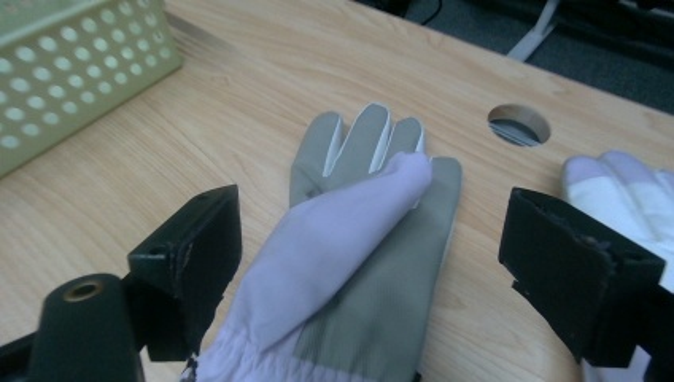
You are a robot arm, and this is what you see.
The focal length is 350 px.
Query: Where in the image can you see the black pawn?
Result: The camera can't see the black pawn from here.
Query: How far off is the surface at <461, 287> from the folded grey-and-lilac fabric glove at <358, 239>, in cm? Reply in plain English.
Result: The vector from the folded grey-and-lilac fabric glove at <358, 239> to the surface at <461, 287> has a length of 7.6 cm.
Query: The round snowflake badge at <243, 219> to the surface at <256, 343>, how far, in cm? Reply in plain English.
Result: I can't tell, because I don't see any round snowflake badge.
